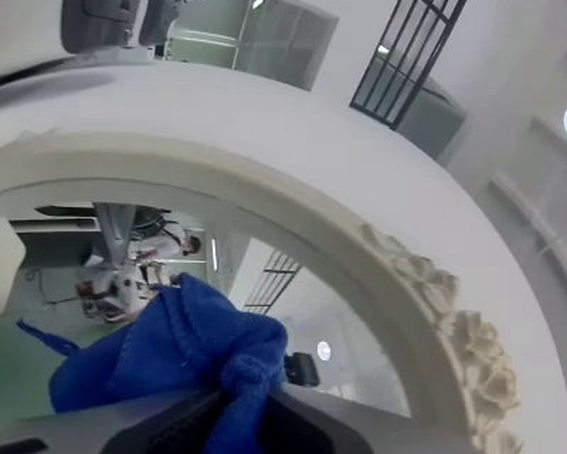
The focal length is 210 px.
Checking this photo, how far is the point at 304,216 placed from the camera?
0.201 meters

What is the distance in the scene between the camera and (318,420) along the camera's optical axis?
5.6 cm

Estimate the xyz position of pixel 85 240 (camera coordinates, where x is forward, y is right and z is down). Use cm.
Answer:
(60.9, -73.6, 1.3)

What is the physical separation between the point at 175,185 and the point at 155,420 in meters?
0.198

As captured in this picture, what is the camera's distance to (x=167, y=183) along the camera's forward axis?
0.195 m

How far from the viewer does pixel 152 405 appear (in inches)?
2.09

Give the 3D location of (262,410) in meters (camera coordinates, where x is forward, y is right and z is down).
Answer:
(0.071, -0.006, 0.078)

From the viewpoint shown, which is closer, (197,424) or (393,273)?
(197,424)

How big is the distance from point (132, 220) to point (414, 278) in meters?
1.064

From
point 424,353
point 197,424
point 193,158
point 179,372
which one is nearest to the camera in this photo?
point 197,424

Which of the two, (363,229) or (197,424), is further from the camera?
(363,229)

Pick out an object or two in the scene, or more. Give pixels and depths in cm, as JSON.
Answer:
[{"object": "blue cloth", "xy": [187, 369], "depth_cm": 8.1}]

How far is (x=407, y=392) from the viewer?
0.473 feet

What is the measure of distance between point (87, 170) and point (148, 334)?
18.3 centimetres

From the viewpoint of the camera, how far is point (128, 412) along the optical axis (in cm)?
4.4

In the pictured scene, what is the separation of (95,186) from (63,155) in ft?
0.150

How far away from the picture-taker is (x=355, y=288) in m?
0.199

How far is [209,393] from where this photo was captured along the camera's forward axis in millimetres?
73
